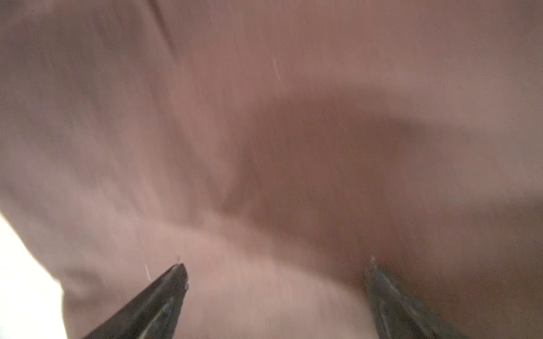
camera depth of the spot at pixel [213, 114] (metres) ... 0.134
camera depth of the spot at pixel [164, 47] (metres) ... 0.135
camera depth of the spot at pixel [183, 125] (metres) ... 0.137
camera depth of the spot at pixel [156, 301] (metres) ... 0.074
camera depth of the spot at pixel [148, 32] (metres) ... 0.136
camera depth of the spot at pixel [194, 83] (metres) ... 0.133
